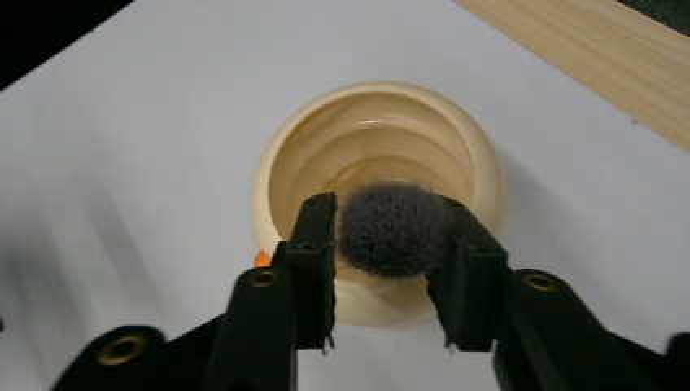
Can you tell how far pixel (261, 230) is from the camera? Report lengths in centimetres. 13.8 cm
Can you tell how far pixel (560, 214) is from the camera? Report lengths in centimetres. 21.0 cm
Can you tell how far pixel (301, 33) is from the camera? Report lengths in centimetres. 30.3 cm
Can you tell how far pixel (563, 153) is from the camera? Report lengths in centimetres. 22.3 cm
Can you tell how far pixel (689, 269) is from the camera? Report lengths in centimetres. 18.7 cm
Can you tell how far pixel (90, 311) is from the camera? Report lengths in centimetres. 25.0 cm
